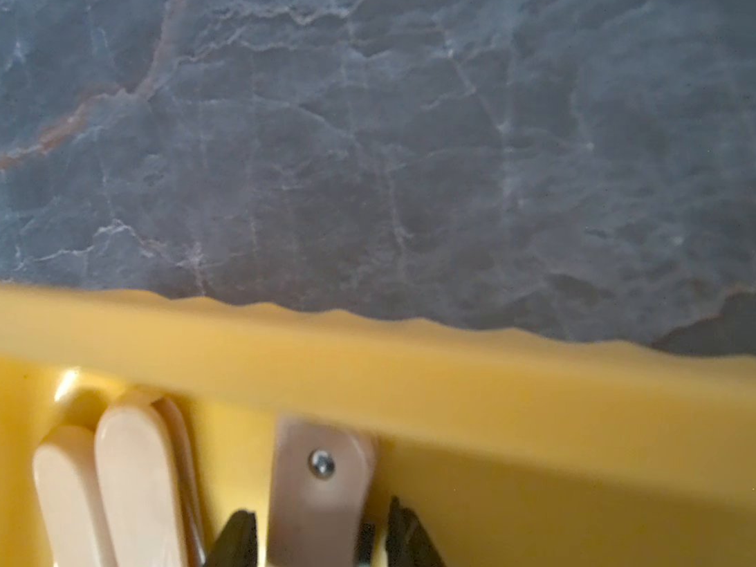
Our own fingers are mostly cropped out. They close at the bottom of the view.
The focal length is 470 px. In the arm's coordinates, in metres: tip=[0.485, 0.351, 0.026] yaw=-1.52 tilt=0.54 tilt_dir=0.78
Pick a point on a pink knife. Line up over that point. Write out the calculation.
Pink knife: pixel (312, 560)
Spot straight below the gripper: (317, 542)
Gap right in the picture: about 0.002 m
Gap up in the picture: about 0.001 m
Picture right, in the arm's axes = (cos(yaw), sin(yaw)) = (cos(-1.52), sin(-1.52)) = (0.051, -0.999)
Picture up, in the arm's axes = (-sin(yaw), cos(yaw)) = (0.999, 0.051)
Move = gap right * picture right + gap up * picture up = 0.002 * (0.051, -0.999) + 0.001 * (0.999, 0.051) = (0.001, -0.002) m
New position = tip + move = (0.485, 0.351) + (0.001, -0.002) = (0.486, 0.349) m
Length of the move = sqrt(0.001^2 + (-0.002)^2) = 0.002 m
Lined up already (within 0.02 m)? 0.002 < 0.02, so yes
